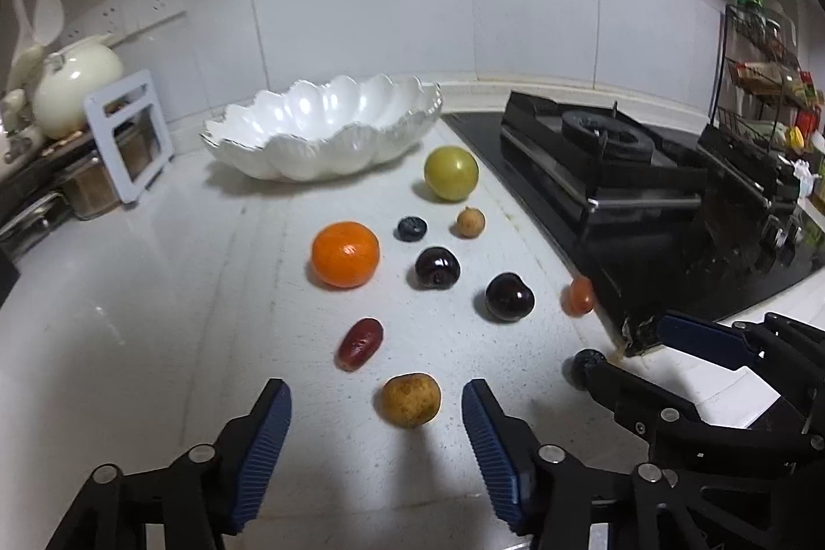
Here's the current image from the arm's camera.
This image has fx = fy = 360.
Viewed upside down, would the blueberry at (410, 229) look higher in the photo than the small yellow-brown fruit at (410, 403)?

No

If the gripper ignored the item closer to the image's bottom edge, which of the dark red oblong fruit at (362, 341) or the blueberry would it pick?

The blueberry

